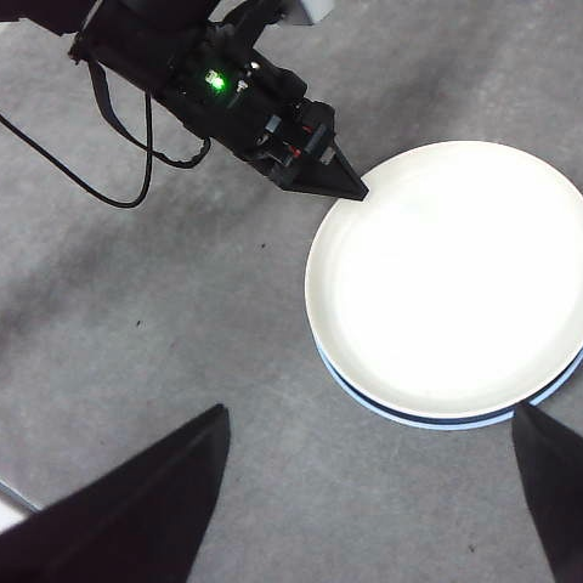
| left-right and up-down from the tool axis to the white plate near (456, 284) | Right: 2.4 inches, then down: 2.7 inches. |
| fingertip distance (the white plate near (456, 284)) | 11.1 inches. |
